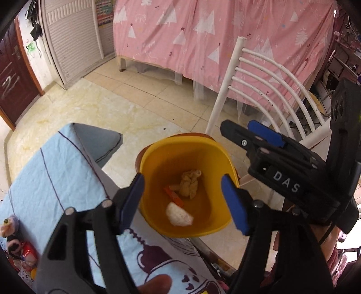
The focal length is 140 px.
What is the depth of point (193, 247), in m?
0.252
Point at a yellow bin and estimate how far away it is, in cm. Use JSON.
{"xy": [158, 156], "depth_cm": 33.8}
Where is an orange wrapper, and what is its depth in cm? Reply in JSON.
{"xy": [173, 194], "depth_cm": 43.7}
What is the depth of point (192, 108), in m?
1.268
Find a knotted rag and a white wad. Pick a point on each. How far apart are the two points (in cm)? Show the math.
Knotted rag: pixel (189, 184), depth ≈ 44.5 cm
White wad: pixel (179, 218), depth ≈ 38.2 cm
Offset across the image ≈ 9.7 cm
Depth offset = 44.5 - 38.2 = 6.3 cm
Straight-line distance = √(offset across the image² + depth offset²) = √(9.7² + 6.3²) = 11.6 cm
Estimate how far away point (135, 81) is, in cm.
143.6
